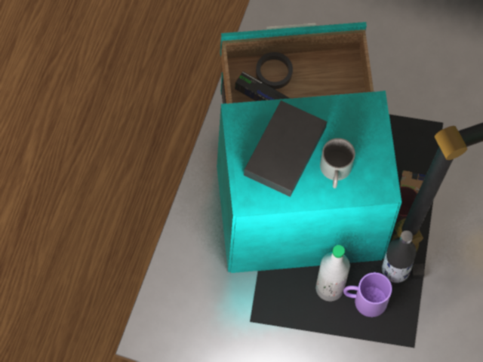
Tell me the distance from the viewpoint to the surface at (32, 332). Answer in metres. 6.28
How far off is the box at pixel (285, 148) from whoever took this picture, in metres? 5.22
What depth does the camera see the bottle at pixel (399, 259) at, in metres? 5.41
